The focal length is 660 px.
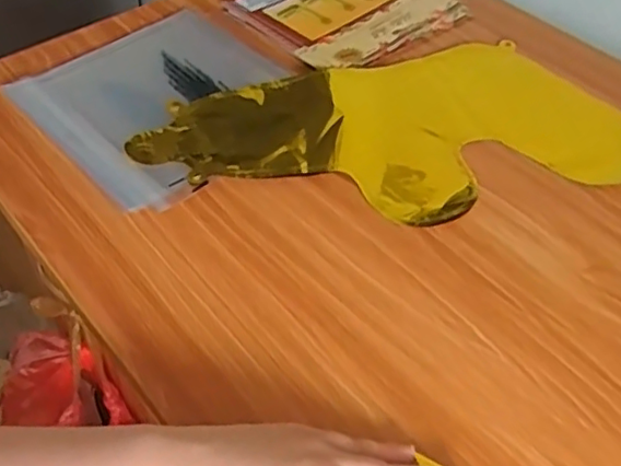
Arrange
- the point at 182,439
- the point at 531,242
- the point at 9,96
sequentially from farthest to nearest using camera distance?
the point at 9,96 > the point at 531,242 > the point at 182,439

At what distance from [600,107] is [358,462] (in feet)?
1.37

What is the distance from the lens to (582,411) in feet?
1.36

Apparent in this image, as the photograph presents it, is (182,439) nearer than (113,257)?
Yes

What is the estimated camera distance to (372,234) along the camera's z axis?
0.49 metres

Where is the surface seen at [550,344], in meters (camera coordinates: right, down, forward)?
(0.158, 0.073, 0.447)

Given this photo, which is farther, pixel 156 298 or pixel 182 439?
pixel 156 298

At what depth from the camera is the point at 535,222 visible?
0.51m

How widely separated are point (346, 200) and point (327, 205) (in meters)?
0.01

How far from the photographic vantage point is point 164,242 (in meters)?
0.47

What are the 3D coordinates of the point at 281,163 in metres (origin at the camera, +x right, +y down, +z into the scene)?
(-0.023, -0.056, 0.528)

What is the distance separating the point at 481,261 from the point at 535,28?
0.35 meters

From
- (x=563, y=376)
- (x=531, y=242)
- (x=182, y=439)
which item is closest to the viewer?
(x=182, y=439)

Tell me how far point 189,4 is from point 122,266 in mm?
332

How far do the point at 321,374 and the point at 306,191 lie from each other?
0.16 metres

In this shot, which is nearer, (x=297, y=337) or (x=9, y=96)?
(x=297, y=337)

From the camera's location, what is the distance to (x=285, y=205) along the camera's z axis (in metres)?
0.50

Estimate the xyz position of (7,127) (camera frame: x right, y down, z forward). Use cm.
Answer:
(-25.7, -9.0, 54.6)

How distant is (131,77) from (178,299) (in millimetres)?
251

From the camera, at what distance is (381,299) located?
0.46 metres

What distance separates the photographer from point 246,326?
437 mm

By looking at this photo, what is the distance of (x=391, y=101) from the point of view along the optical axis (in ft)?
1.94

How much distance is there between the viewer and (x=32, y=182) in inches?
20.09
